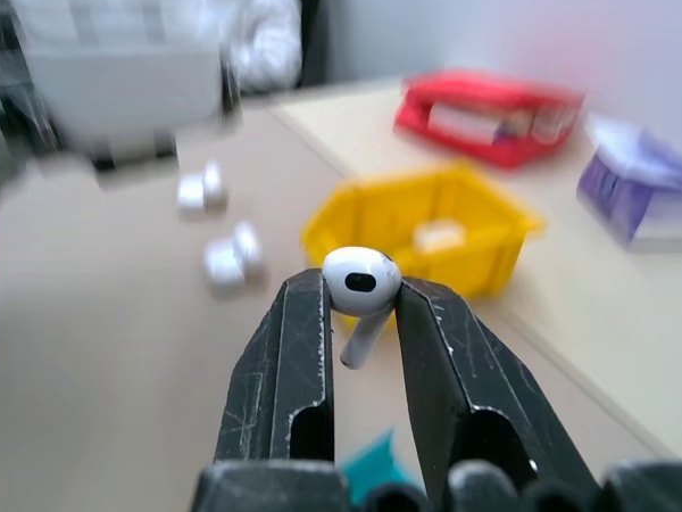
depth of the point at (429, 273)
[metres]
Roughly 0.330 m.
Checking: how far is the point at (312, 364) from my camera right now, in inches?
Approximately 2.4 in.
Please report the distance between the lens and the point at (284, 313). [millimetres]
Depth: 73 mm.
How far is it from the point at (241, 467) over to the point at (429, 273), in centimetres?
I get 29.3 cm.
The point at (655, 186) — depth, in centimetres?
I'd estimate 45.3 cm.
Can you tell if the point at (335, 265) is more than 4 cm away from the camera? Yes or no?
yes
